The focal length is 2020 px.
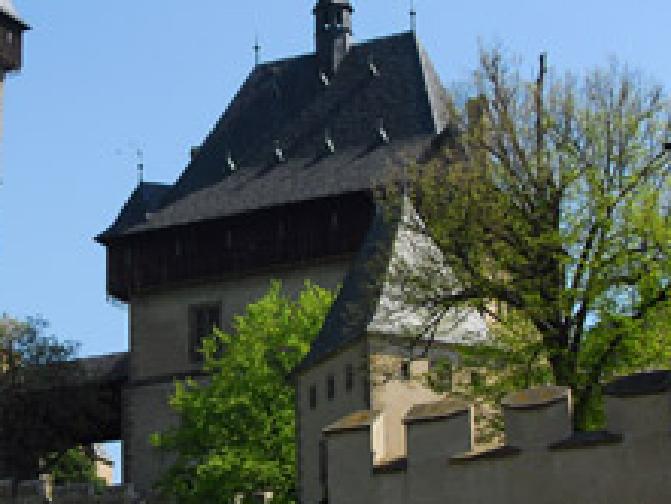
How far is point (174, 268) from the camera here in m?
45.4

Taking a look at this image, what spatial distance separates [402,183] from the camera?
35.2m

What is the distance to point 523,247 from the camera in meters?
28.9

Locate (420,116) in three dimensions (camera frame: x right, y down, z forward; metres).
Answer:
(1.87, -3.00, 45.09)

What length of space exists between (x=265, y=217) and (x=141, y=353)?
437cm

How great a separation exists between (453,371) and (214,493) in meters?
4.57

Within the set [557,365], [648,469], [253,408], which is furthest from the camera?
[253,408]

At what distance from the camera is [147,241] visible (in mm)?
45989

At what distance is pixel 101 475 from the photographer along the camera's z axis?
4961 cm

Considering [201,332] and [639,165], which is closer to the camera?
[639,165]

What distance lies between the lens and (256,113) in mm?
48402

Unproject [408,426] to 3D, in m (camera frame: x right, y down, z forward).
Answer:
(0.77, 1.87, 21.74)

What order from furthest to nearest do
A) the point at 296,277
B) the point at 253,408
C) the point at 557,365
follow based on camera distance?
the point at 296,277, the point at 253,408, the point at 557,365

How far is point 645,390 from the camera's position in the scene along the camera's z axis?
20.8 meters

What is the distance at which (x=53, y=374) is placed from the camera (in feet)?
165

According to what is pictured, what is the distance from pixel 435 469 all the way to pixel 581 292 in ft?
23.8

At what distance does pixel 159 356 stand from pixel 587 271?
18790 millimetres

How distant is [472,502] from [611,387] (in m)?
1.85

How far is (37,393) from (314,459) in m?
20.2

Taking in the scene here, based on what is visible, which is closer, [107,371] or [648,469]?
[648,469]

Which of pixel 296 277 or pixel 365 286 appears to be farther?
pixel 296 277

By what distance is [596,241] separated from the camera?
2848 cm

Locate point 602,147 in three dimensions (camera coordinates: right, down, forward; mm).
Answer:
(3801, -1497, 29302)
